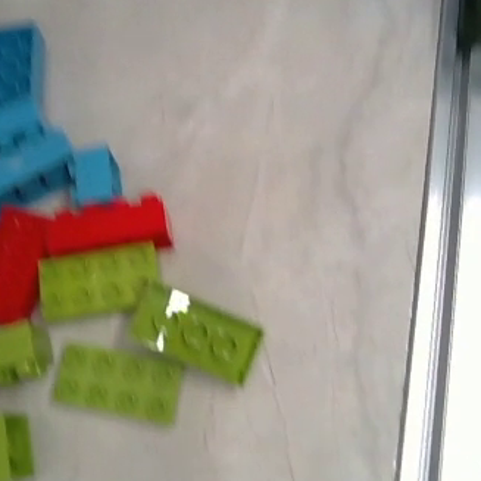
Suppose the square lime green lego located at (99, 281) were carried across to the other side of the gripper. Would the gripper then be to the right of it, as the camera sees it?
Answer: no
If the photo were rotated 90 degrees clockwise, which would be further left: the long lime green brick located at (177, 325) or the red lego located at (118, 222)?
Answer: the long lime green brick
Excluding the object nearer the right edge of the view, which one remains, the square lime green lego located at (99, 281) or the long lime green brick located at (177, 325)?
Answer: the square lime green lego
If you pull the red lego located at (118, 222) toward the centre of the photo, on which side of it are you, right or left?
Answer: right
